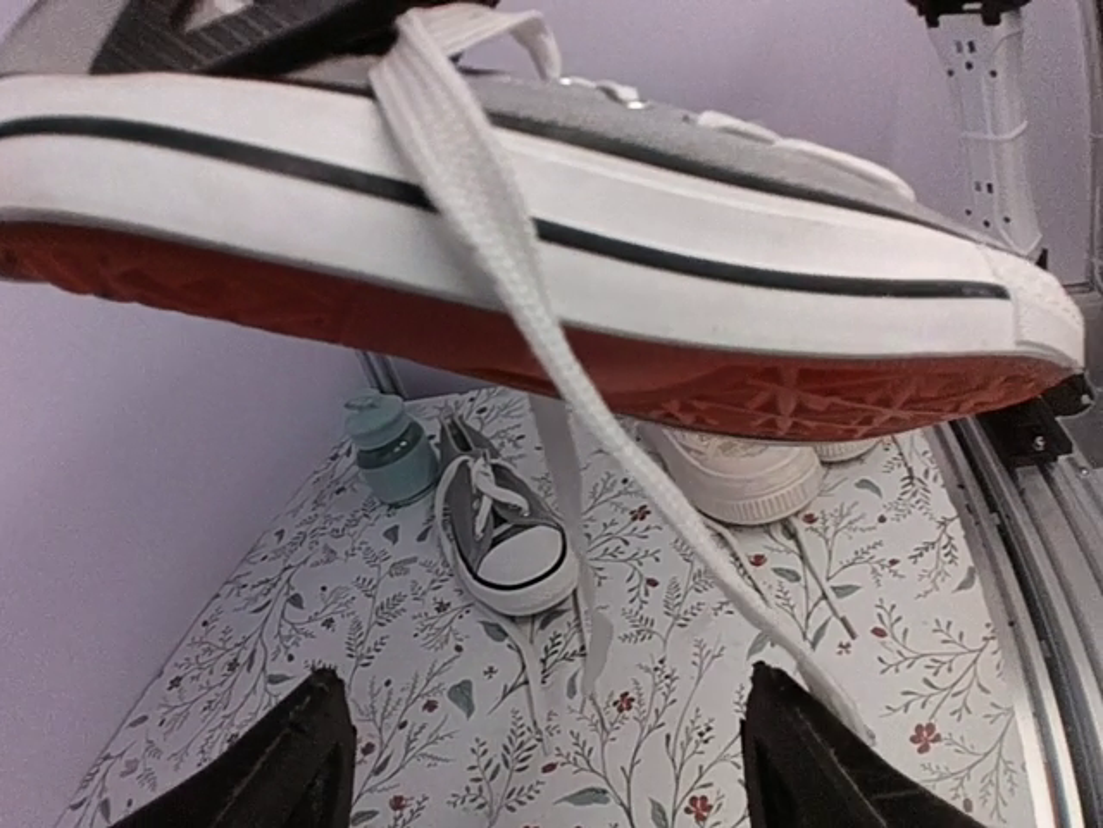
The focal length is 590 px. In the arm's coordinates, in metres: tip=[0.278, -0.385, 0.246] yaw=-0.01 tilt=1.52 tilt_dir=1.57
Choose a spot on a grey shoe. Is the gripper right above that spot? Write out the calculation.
Grey shoe: pixel (504, 542)
Going straight down, the gripper lands at: (548, 703)
Gap right in the image ≈ -0.092 m
Gap up in the image ≈ 0.276 m
Image right, in the arm's axes = (cos(yaw), sin(yaw)) = (cos(-0.01), sin(-0.01)) = (1.000, -0.010)
Image up, in the arm's axes = (-sin(yaw), cos(yaw)) = (0.010, 1.000)
Move = gap right × image right + gap up × image up = -0.092 × (1.000, -0.010) + 0.276 × (0.010, 1.000) = (-0.089, 0.277) m
Target = tip + move = (0.278, -0.385) + (-0.089, 0.277) = (0.189, -0.108) m
Distance to move = √((-0.089)² + 0.277²) = 0.291 m
Lined up (within 0.02 m)? 0.291 ≥ 0.02, so no
